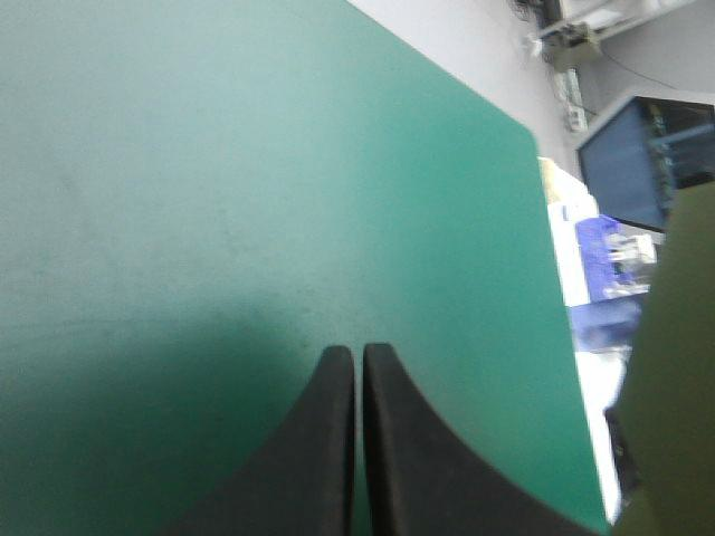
What's the z-distance of the point at <286, 506> from the camera, in centimeters? Reply in plain English.

I'd estimate 6.3 cm.

Tell me whether the point at <430, 478> is closer to the camera than the point at <310, 392>. (yes/no)

Yes

Can you tell if the point at <237, 515> is more than 10 cm away from the camera? (yes/no)

No

how far between the point at <387, 415> and the point at <317, 419>
I need it in centimeters. Reply in plain English.

About 1.1 cm apart.

Give me the range from the camera to the point at <381, 426>. I need it in centimeters. Reply in plain English.

That's 8.4 cm.

Work out how far the point at <387, 415> is from the camera's viewpoint. I need it in centimeters. Reply in plain English.

8.6 cm.

